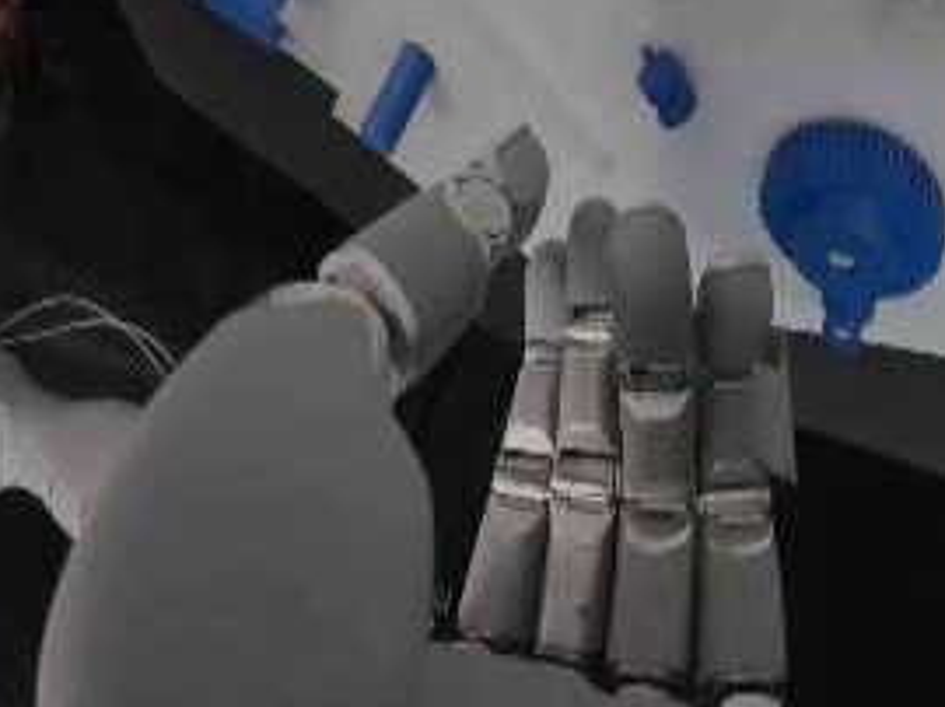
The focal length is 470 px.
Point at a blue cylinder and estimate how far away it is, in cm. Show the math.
Location: (407, 78)
Endpoints: (375, 145), (421, 52)
Apparent size = √((421 − 375)² + (145 − 52)²) = 104 px
True size ≈ 3.7 cm
Depth = focal length × true size / apparent size = 470 × 3.7 / 104 = 16.7 cm
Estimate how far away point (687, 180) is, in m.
0.168
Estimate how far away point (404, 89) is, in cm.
17.5
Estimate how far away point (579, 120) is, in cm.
18.0
